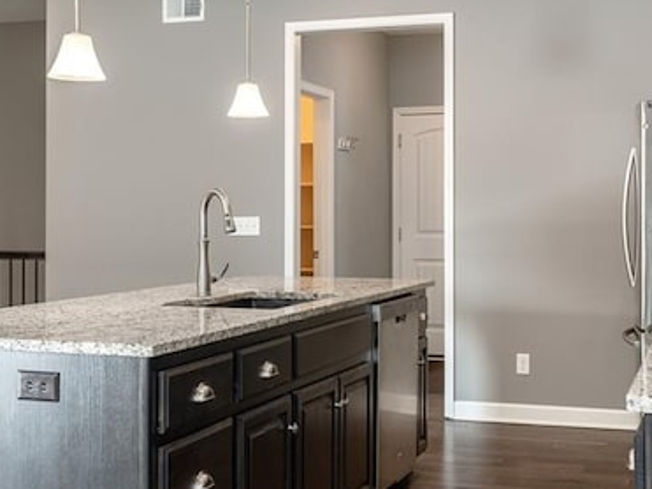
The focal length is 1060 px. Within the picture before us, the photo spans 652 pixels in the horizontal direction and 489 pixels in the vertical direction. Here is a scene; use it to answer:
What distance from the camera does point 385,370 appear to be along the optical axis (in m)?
4.21

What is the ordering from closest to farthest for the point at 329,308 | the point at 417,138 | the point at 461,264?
the point at 329,308 < the point at 461,264 < the point at 417,138

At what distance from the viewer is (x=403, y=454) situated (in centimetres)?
444

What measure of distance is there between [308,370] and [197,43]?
358 centimetres

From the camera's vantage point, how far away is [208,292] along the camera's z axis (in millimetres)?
3895

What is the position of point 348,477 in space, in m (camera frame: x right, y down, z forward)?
(0.08, 0.82, 3.78)

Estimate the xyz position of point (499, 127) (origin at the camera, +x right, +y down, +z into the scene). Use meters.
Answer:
(0.98, -0.66, 5.95)

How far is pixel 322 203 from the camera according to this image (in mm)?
7722

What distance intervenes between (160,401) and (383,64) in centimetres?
659

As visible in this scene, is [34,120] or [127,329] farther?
[34,120]

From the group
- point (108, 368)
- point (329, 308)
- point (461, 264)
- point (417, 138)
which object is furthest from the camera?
point (417, 138)

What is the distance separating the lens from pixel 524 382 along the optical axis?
5.96 m

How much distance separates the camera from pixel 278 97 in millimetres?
6336

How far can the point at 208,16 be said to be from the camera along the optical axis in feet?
21.3

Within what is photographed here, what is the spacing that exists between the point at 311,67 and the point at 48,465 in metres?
5.01

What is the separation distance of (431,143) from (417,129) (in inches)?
6.8

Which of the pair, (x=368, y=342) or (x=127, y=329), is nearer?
(x=127, y=329)

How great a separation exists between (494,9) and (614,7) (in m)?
0.66

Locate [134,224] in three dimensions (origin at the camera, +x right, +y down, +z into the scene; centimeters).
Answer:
(-120, -13, 668)

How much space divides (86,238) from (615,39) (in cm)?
344

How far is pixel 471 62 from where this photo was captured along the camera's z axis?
236 inches

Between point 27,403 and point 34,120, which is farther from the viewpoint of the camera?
point 34,120

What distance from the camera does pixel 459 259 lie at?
6050mm
